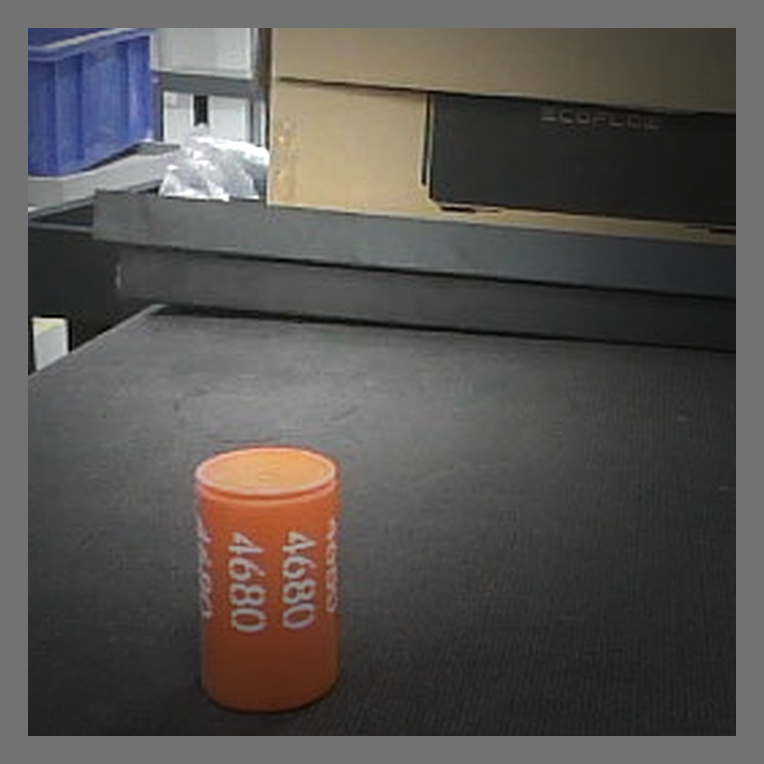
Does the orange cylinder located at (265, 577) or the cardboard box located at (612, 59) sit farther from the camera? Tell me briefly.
The cardboard box is farther.

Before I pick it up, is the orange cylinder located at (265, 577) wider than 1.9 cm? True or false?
true

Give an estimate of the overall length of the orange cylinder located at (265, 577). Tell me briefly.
That's around 8.5 cm.

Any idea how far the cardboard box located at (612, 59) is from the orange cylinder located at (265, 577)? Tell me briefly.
It's about 57.6 cm.

